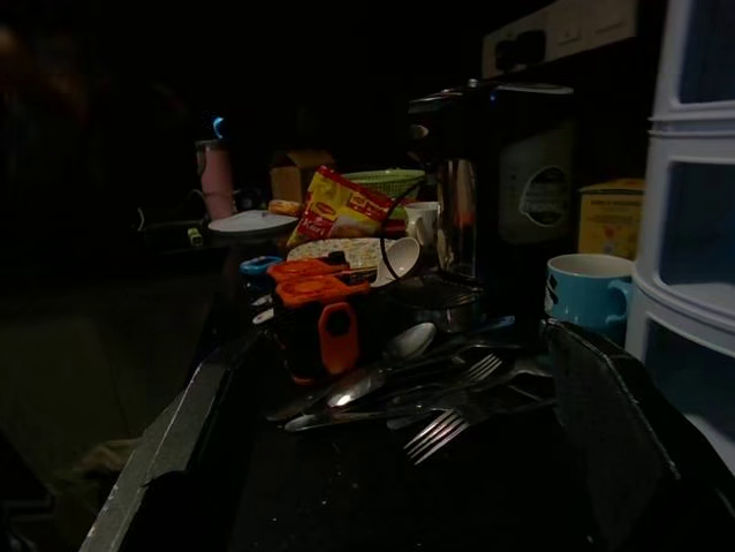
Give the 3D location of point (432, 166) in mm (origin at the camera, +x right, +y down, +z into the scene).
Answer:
(80, -134, 570)

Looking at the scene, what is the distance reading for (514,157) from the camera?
0.504m

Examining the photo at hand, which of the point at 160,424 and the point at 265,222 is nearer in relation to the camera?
the point at 160,424

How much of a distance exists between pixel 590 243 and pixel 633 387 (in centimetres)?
48.4

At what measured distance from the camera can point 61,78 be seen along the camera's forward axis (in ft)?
3.678

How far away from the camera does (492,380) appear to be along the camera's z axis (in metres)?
0.375

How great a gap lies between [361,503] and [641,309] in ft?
0.701

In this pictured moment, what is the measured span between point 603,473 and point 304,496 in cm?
23.7

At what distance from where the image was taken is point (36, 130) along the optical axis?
3.700ft

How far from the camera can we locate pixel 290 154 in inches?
45.98

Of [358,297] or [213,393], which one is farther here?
[358,297]

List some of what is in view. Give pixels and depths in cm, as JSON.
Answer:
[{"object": "cutlery", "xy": [425, 398], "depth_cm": 35.9}]

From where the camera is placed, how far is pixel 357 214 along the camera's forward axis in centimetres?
84.5

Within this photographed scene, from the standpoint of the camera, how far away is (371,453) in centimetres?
31.6

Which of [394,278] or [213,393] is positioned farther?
[394,278]

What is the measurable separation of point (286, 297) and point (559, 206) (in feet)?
1.070

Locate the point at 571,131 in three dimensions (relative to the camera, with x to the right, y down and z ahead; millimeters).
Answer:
(229, -162, 520)

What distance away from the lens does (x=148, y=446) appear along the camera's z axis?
72 mm
